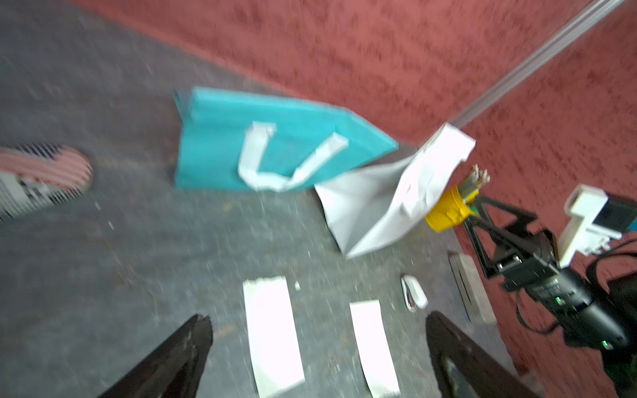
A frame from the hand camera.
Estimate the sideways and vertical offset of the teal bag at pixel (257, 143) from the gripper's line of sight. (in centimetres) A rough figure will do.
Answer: left: 7 cm, up: 3 cm
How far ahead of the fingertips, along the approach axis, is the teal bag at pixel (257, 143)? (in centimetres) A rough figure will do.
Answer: 19 cm
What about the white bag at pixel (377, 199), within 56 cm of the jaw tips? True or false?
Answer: true
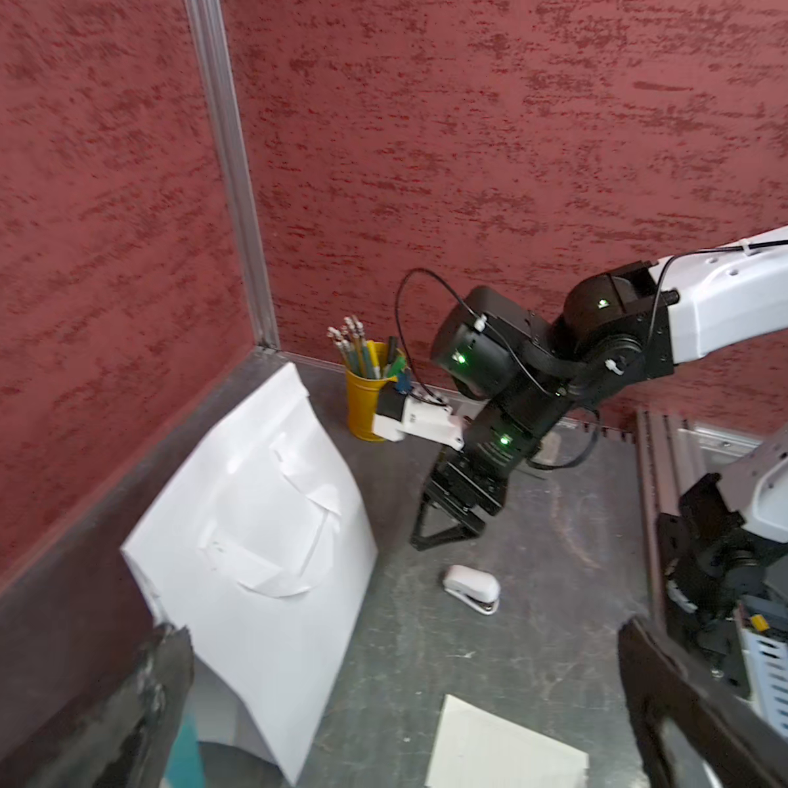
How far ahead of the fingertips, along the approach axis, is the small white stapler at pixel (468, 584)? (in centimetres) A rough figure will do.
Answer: 29 cm
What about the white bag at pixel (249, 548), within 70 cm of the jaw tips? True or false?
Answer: true
